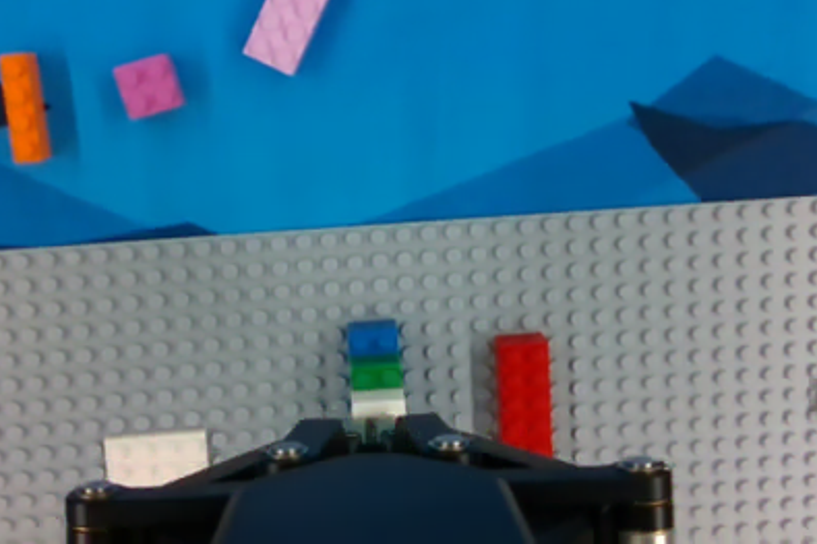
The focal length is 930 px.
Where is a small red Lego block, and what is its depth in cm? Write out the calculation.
Position in the image: (520, 348)
Edges: (497, 397), (551, 394)
Span in the image = sqrt((551 - 497)^2 + (397 - 394)^2) = 54 px
Real span ≈ 1.7 cm
Depth = focal length * real span / span in the image = 930 * 1.7 / 54 = 29.3 cm
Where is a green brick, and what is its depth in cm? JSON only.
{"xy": [377, 375], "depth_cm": 29.3}
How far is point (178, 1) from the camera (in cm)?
28.6
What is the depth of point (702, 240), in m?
0.306
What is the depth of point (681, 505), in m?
0.322
